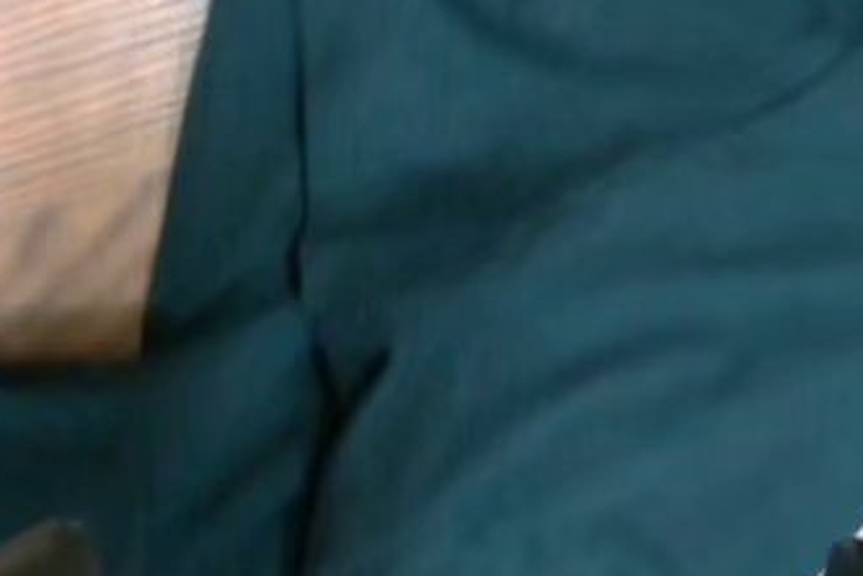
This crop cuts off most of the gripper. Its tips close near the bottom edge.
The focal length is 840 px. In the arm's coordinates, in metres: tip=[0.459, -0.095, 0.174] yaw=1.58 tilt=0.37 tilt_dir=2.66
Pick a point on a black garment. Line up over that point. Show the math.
Black garment: at (657, 179)
Going straight down, the gripper lands at: (362, 310)
Gap right in the picture: about 0.096 m
Gap up in the picture: about 0.041 m
Picture right, in the arm's axes = (cos(yaw), sin(yaw)) = (cos(1.58), sin(1.58)) = (-0.009, 1.000)
Picture up, in the arm's axes = (-sin(yaw), cos(yaw)) = (-1.000, -0.009)
Move = gap right * picture right + gap up * picture up = 0.096 * (-0.009, 1.000) + 0.041 * (-1.000, -0.009) = (-0.042, 0.096) m
Target = tip + move = (0.459, -0.095) + (-0.042, 0.096) = (0.417, 0.001) m
Distance to move = sqrt((-0.042)^2 + 0.096^2) = 0.105 m
Already lined up (within 0.02 m)? 0.105 >= 0.02, so no
